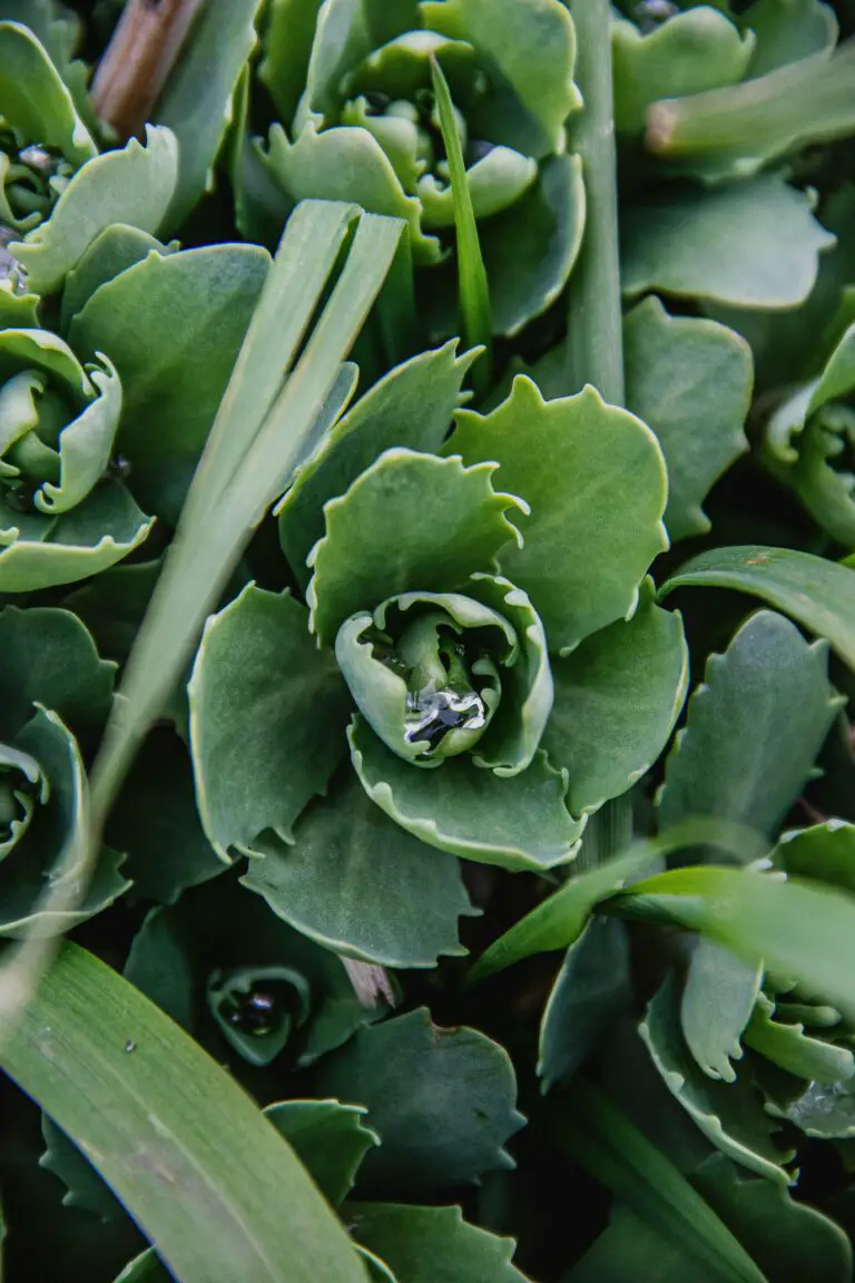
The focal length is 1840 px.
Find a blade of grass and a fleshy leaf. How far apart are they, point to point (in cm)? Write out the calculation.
Blade of grass: at (464, 240), depth ≈ 22.2 cm
Fleshy leaf: at (573, 503), depth ≈ 21.4 cm
Difference in the image plane ≈ 3.5 cm
Depth difference = 22.2 − 21.4 = 0.8 cm
Distance = √(difference in the image plane² + depth difference²) = √(3.5² + 0.8²) = 3.6 cm
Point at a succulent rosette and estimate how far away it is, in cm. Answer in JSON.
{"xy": [441, 657], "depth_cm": 21.6}
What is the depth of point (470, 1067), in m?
0.218
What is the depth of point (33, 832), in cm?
21.7
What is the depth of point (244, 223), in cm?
23.2
